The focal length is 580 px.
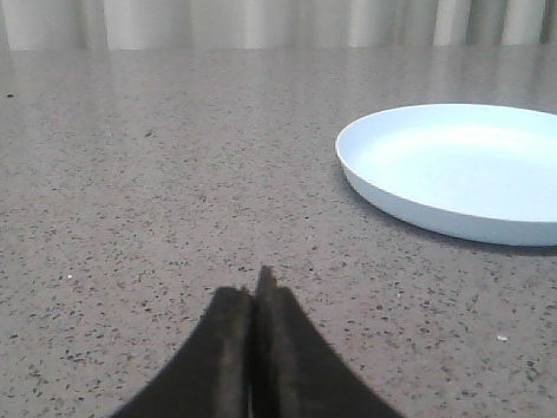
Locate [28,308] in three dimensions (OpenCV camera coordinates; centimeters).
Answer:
(-10.9, 4.3, 25.1)

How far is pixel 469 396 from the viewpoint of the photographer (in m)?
0.209

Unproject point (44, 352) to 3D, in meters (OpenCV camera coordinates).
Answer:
(-0.092, 0.056, 0.226)

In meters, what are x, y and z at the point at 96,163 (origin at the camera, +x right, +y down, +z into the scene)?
(-0.126, -0.031, 0.395)

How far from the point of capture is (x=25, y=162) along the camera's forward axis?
397 millimetres

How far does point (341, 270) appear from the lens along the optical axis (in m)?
0.278

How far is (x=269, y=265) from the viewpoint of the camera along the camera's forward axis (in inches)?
11.11

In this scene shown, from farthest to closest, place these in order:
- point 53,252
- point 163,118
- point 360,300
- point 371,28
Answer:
point 371,28, point 163,118, point 53,252, point 360,300

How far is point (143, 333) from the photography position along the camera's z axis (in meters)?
0.236

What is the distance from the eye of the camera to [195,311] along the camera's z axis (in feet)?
0.817

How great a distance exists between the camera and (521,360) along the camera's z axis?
225mm

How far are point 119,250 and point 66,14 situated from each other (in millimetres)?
541

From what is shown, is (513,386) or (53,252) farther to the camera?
(53,252)

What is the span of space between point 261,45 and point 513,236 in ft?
1.691

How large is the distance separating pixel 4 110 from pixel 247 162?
25.3 cm

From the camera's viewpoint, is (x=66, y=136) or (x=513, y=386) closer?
(x=513, y=386)

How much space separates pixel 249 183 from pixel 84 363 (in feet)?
0.572

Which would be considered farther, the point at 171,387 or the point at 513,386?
the point at 513,386

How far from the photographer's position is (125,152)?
41.2 centimetres

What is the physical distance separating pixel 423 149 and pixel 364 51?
13.11 inches

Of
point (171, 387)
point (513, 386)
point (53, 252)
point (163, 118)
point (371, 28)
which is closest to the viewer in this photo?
point (171, 387)

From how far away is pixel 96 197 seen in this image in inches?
13.69

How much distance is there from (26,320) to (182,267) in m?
0.073
